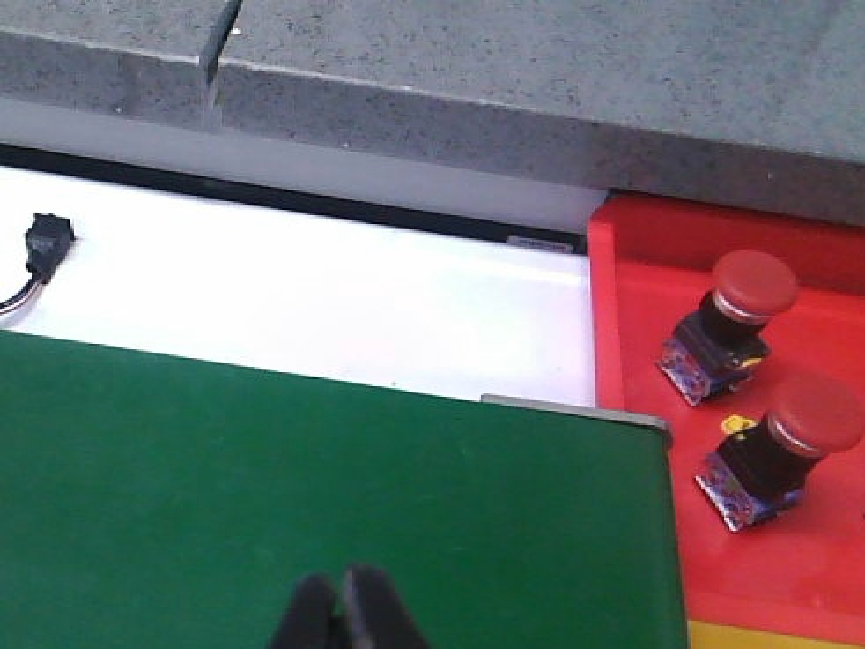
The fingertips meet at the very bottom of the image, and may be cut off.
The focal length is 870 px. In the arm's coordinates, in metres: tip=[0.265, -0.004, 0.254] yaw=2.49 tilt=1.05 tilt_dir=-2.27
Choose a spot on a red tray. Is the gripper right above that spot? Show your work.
Red tray: at (805, 574)
Going straight down, the gripper lands: below the picture
Gap right in the picture ≈ 0.222 m
Gap up in the picture ≈ 0.139 m
Picture right, in the arm's axes = (cos(yaw), sin(yaw)) = (cos(2.49), sin(2.49)) = (-0.795, 0.606)
Picture up, in the arm's axes = (-sin(yaw), cos(yaw)) = (-0.606, -0.795)
Move = gap right × picture right + gap up × picture up = 0.222 × (-0.795, 0.606) + 0.139 × (-0.606, -0.795) = (-0.261, 0.024) m
Goal = tip + move = (0.265, -0.004) + (-0.261, 0.024) = (0.004, 0.020) m
Length of the move = √((-0.261)² + 0.024²) = 0.262 m
Lined up (within 0.02 m)? 0.262 ≥ 0.02, so no
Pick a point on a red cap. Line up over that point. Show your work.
Red cap: at (754, 283)
Going straight down, the gripper lands: below the picture
Gap right in the picture ≈ 0.196 m
Gap up in the picture ≈ 0.240 m
Picture right, in the arm's axes = (cos(yaw), sin(yaw)) = (cos(2.49), sin(2.49)) = (-0.795, 0.606)
Picture up, in the arm's axes = (-sin(yaw), cos(yaw)) = (-0.606, -0.795)
Move = gap right × picture right + gap up × picture up = 0.196 × (-0.795, 0.606) + 0.240 × (-0.606, -0.795) = (-0.301, -0.072) m
Goal = tip + move = (0.265, -0.004) + (-0.301, -0.072) = (-0.036, -0.076) m
Length of the move = √((-0.301)² + (-0.072)²) = 0.309 m
Lined up before moving (within 0.02 m)? 0.309 ≥ 0.02, so no
